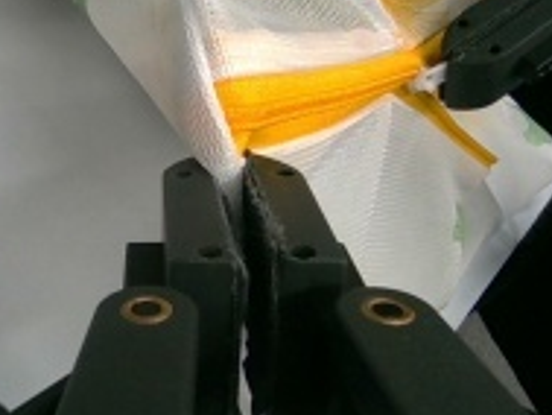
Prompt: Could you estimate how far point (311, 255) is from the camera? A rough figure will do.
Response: approx. 0.08 m

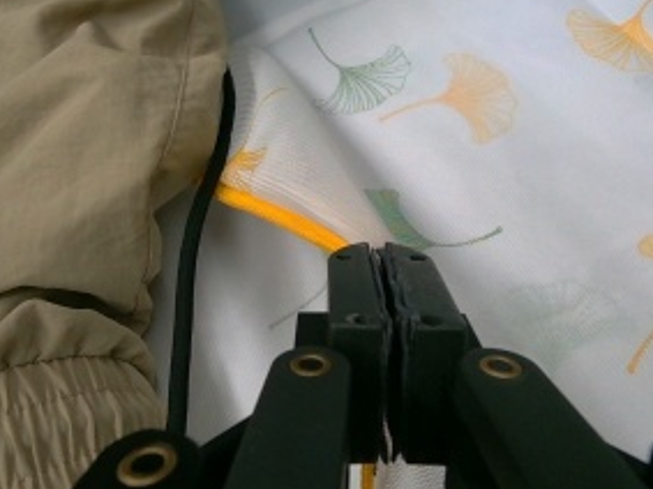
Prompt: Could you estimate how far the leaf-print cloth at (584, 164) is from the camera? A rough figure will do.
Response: approx. 0.21 m

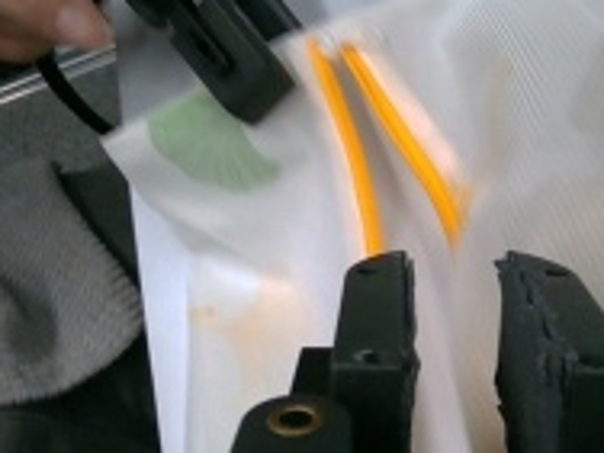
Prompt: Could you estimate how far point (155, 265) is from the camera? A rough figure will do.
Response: approx. 0.27 m

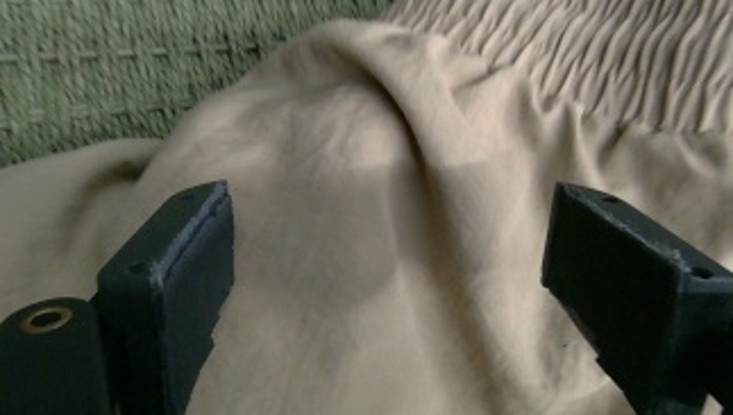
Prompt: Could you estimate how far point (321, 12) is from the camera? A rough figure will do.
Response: approx. 0.22 m

